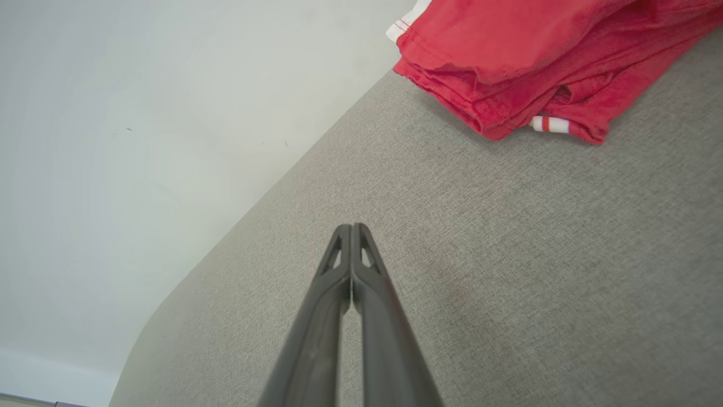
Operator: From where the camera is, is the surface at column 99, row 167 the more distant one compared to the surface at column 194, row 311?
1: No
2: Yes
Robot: 2
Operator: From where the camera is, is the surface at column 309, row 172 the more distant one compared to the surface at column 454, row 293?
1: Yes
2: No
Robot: 1
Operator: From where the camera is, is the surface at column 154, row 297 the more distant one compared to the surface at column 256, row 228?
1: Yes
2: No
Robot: 1
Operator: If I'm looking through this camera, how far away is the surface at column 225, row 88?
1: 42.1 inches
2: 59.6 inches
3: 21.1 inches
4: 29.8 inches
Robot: 3
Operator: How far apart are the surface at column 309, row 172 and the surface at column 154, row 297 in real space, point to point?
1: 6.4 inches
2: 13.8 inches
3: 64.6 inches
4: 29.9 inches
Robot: 4
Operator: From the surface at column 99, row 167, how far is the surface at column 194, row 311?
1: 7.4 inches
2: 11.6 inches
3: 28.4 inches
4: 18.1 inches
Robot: 4
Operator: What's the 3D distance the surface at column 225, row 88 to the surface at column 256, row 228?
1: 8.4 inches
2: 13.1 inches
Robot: 2
